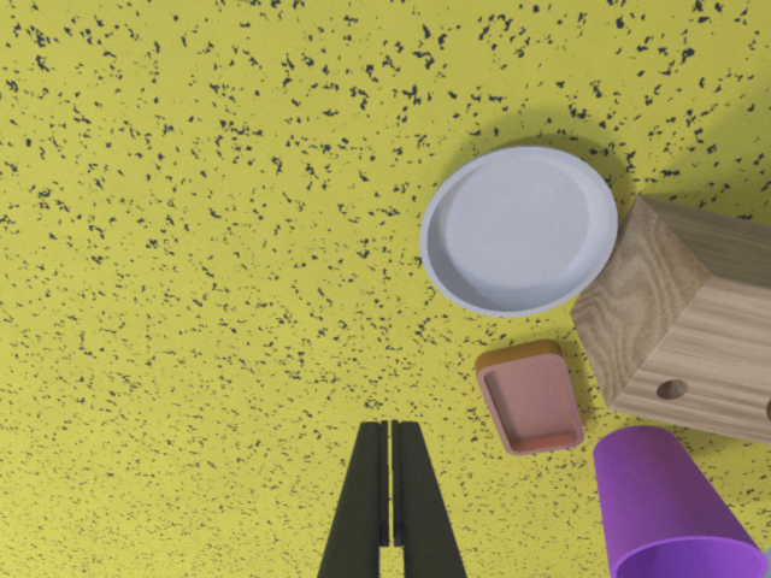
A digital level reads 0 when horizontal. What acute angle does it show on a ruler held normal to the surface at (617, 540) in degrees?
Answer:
9
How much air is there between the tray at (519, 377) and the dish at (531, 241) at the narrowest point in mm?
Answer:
30
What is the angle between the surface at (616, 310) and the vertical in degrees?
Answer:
0
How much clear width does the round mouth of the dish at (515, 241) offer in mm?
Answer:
81
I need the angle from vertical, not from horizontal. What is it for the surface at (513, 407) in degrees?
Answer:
90
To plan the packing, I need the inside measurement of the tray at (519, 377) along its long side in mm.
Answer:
77
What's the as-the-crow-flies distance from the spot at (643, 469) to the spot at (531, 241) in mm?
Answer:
156
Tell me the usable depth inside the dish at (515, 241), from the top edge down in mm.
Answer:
10
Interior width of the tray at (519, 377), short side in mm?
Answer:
42
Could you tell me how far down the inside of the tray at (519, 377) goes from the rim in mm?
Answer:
8
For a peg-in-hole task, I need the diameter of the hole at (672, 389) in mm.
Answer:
12
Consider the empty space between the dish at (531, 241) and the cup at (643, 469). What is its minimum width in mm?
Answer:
121
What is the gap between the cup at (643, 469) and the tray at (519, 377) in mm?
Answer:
19
